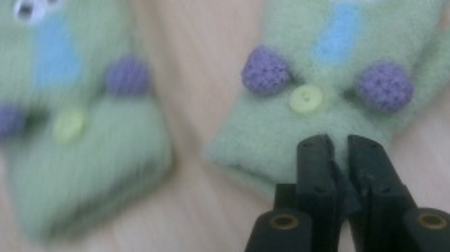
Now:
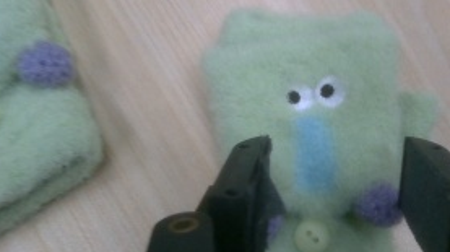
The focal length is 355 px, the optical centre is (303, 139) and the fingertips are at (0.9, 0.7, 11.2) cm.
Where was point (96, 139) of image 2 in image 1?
[167, 147]
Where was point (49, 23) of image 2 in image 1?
[133, 40]
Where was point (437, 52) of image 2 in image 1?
out of view
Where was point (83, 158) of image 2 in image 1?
[155, 165]
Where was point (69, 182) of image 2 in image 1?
[140, 188]
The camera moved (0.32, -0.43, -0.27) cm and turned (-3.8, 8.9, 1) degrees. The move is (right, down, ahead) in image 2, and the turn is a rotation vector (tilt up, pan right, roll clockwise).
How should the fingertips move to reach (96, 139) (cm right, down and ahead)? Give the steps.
In image 1: (167, 147)
Lens distortion: small
Without the rotation = (167, 147) rotated by (3.8, -8.9, -1) degrees = (99, 126)
Shift in y = 126 - 139 = -13 px
Pixels from centre = 126 - 139 = -13 px
Depth = (focal length · move down - pixels from centre · move ahead) / shift = (355 · (-0.43) - (-13) · (-0.27)) / (-13) = (-152.65 - 3.51) / (-13) = -156.16 / (-13) = 12.0 cm
Right of the camera = (x - centre x) · depth / focal length = (96 - 303) · 12.0 / 355 = -7.0 cm
Down from the camera = (y - centre y) · depth / focal length = (139 - 139) · 12.0 / 355 = 0.0 cm
From the fingertips = (right, down, depth) - fingertips = (-7.0, 0.0, 12.0) - (0.9, 0.7, 11.2) = (-7.9, -0.7, 0.8) cm
Between the fingers? no
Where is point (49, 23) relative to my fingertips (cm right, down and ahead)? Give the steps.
In image 1: (133, 40)
Lens distortion: small
Without the rotation = (133, 40) rotated by (3.8, -8.9, -1) degrees = (52, 7)
Shift in y = 7 - 23 = -16 px
Pixels from centre = 7 - 139 = -132 px
Depth = (focal length · move down - pixels from centre · move ahead) / shift = (355 · (-0.43) - (-132) · (-0.27)) / (-16) = (-152.65 - 35.64) / (-16) = -188.29 / (-16) = 11.8 cm
Right of the camera = (x - centre x) · depth / focal length = (49 - 303) · 11.8 / 355 = -8.4 cm
Down from the camera = (y - centre y) · depth / focal length = (23 - 139) · 11.8 / 355 = -3.9 cm
From the fingertips = (right, down, depth) - fingertips = (-8.4, -3.9, 11.8) - (0.9, 0.7, 11.2) = (-9.3, -4.6, 0.6) cm
Between the fingers? no
